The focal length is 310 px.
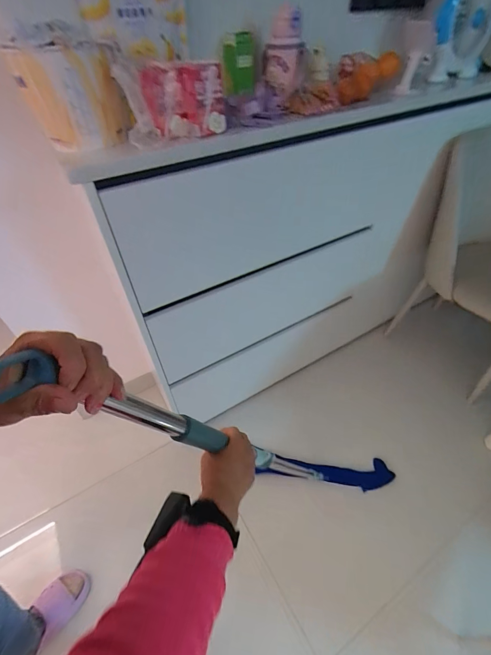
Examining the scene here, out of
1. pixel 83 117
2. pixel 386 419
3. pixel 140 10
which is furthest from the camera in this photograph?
pixel 386 419

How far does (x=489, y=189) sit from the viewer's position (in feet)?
3.89

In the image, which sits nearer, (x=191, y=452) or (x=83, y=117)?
(x=83, y=117)

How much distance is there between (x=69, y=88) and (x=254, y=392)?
100.5 centimetres

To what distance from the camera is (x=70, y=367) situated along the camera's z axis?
9.02 inches

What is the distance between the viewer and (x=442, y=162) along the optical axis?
1100 millimetres

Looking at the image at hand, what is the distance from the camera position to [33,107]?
1.752ft

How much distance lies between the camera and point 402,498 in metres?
1.07

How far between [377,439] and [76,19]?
1.48 m

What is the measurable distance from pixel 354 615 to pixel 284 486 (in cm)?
40.4

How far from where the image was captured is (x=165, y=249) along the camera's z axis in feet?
2.84

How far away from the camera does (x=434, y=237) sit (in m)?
1.32

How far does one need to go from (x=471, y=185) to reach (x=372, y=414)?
3.147 ft

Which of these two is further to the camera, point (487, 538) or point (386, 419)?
point (386, 419)

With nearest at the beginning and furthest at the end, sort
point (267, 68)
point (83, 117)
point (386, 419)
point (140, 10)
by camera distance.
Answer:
point (83, 117)
point (140, 10)
point (267, 68)
point (386, 419)

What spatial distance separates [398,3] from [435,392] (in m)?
1.58

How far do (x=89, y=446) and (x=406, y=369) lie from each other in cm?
128.6

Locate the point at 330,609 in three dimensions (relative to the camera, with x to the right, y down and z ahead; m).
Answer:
(0.245, 0.812, 0.894)

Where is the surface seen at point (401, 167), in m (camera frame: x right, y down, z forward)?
(0.558, -0.572, 1.109)

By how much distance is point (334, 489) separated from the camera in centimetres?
115.6

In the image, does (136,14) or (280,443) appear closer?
(136,14)

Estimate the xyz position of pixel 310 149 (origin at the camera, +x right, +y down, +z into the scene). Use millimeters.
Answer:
(156, -426, 742)

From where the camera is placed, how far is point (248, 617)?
82.9 cm
